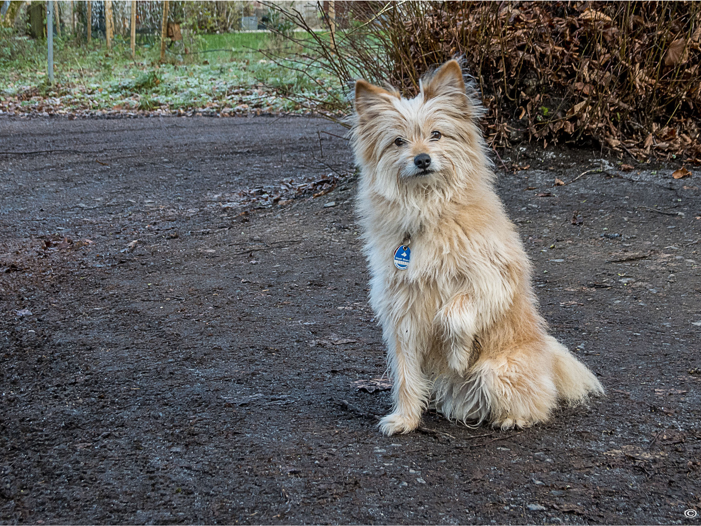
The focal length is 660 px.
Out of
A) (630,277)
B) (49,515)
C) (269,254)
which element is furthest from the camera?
(269,254)

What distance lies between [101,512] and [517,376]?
217cm

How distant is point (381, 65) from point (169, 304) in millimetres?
4471

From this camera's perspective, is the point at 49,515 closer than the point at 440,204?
Yes

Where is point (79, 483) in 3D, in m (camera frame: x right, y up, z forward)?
(-1.31, -1.06, 3.22)

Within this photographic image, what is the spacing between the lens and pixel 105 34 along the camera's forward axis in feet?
80.1

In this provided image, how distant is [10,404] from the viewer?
4.02 m

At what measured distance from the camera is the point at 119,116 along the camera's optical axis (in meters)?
15.8

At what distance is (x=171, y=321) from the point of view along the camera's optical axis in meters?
5.44

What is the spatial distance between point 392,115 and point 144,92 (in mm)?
15920

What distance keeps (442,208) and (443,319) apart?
598 mm

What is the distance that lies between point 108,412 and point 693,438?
10.7 ft

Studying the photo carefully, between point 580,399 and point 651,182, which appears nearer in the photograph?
point 580,399

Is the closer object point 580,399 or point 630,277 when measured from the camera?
point 580,399

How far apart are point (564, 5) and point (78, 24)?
70.6 feet

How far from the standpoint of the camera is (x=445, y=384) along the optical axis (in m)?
3.84

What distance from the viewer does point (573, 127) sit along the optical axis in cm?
814

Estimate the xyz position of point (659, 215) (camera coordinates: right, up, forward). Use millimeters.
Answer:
(3363, 516, 7102)

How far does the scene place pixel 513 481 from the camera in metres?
3.13

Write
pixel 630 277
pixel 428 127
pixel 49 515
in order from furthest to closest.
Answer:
pixel 630 277 → pixel 428 127 → pixel 49 515

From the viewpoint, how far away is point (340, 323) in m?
5.32

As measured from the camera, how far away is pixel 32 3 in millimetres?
23519

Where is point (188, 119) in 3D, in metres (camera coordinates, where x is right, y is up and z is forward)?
(-3.75, 3.33, 15.42)
